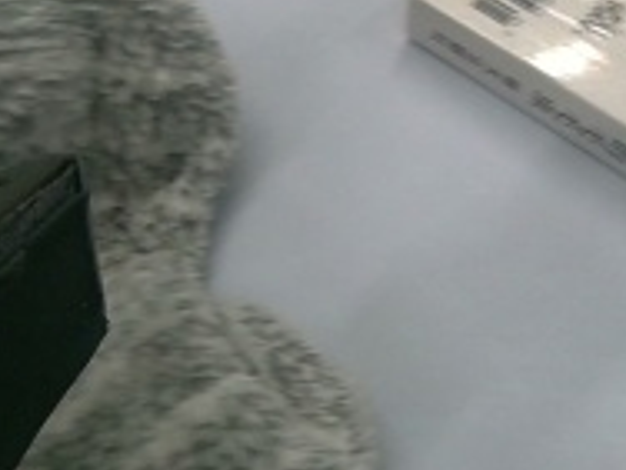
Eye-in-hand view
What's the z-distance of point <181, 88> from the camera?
13.7 cm

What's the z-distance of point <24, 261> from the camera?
7.8 cm

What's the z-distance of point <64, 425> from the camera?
9.9 cm

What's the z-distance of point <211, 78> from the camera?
14.2 cm

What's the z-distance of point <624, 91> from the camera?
14.7 cm

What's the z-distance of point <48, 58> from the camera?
11.8 cm

